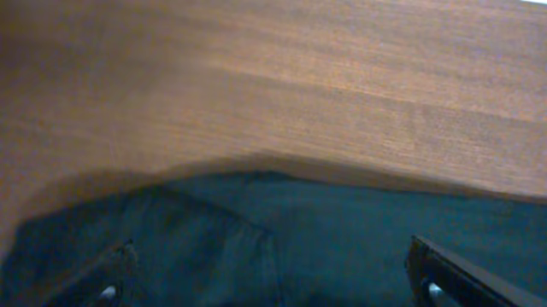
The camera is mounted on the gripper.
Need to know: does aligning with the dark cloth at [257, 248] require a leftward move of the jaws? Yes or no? yes
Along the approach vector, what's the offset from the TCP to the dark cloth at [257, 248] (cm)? In the gripper's forward direction, the gap from the tips to the dark cloth at [257, 248] measures 12.7 centimetres.
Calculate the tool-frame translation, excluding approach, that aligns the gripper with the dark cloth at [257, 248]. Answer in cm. Aligning the claw with the dark cloth at [257, 248] in the tool frame takes 1.5 centimetres left and 12.5 centimetres down.
